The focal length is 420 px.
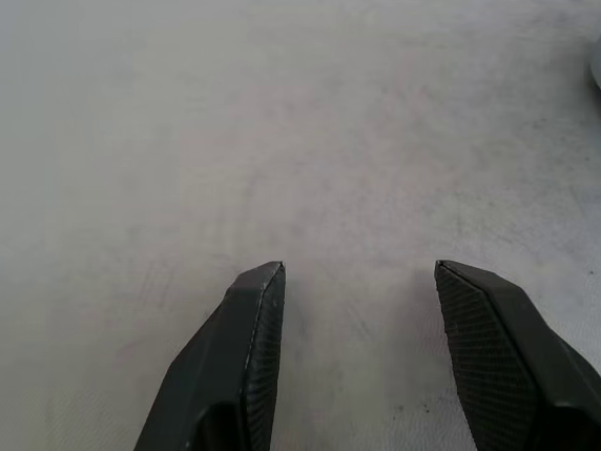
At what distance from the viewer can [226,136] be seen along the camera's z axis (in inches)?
4.95

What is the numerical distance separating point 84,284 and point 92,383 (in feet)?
0.08

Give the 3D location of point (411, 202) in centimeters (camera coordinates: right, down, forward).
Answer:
(2.9, -0.6, 10.9)

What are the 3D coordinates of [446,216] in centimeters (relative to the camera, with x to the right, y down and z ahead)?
(3.8, -0.2, 10.6)

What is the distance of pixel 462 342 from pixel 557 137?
0.08m

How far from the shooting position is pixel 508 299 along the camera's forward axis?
7.5cm

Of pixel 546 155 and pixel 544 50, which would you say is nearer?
pixel 546 155

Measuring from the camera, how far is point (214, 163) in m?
0.12

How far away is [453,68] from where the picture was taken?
147 millimetres

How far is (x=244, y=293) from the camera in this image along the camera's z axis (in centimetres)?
8.8

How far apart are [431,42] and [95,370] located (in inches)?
6.02

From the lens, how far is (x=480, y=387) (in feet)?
0.25

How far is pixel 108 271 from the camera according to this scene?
9.6cm

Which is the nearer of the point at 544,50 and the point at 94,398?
the point at 94,398

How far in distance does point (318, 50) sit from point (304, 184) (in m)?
0.07

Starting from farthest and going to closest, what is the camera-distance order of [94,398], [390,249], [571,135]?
[571,135], [390,249], [94,398]

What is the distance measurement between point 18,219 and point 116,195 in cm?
2.4

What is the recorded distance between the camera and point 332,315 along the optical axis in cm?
8.7

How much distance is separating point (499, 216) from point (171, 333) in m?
0.09

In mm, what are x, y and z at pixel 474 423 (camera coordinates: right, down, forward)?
(34, 39, 78)

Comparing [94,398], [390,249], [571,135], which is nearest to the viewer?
[94,398]

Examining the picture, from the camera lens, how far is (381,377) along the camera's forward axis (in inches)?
3.07
